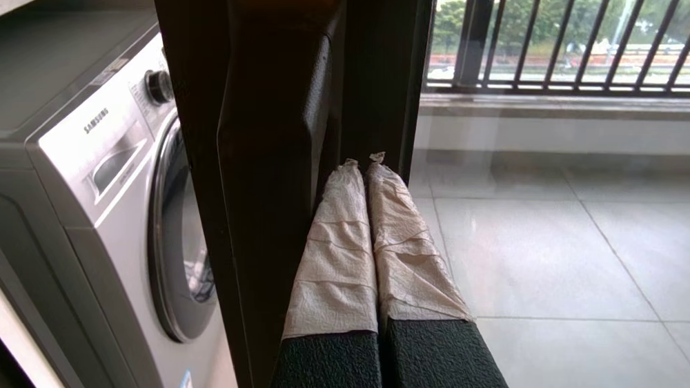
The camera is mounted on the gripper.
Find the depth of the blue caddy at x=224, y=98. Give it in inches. I can't answer that: there isn't a blue caddy in the photo.
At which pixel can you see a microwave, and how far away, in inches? This image doesn't seem to have a microwave in it.
